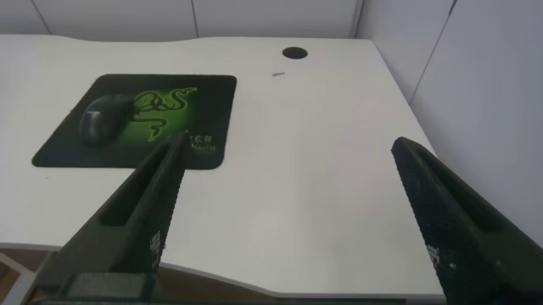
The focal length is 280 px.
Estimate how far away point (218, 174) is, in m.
0.383
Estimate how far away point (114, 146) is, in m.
0.415
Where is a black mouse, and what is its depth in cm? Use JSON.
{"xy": [108, 111], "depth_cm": 42.7}
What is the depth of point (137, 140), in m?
0.426
